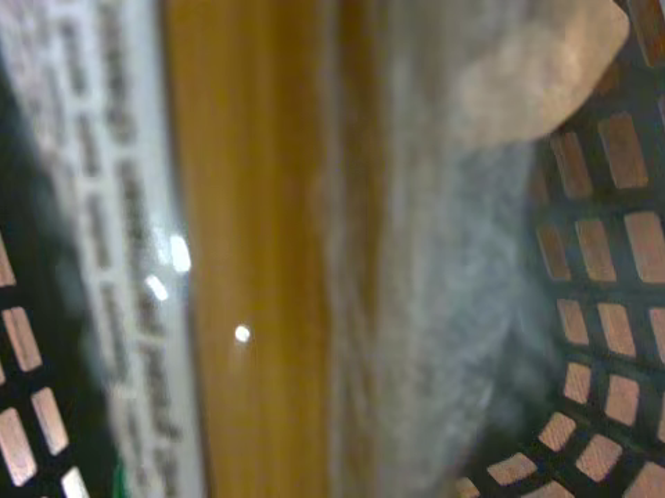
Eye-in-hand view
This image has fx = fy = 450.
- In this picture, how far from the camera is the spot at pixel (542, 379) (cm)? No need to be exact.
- 23 centimeters
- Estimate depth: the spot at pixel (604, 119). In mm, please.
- 167 millimeters
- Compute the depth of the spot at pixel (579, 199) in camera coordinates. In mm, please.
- 188 millimeters
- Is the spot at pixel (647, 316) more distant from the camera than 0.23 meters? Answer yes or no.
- no
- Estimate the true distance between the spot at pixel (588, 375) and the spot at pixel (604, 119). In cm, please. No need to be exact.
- 11 centimeters
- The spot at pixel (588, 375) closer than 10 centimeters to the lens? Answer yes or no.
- no
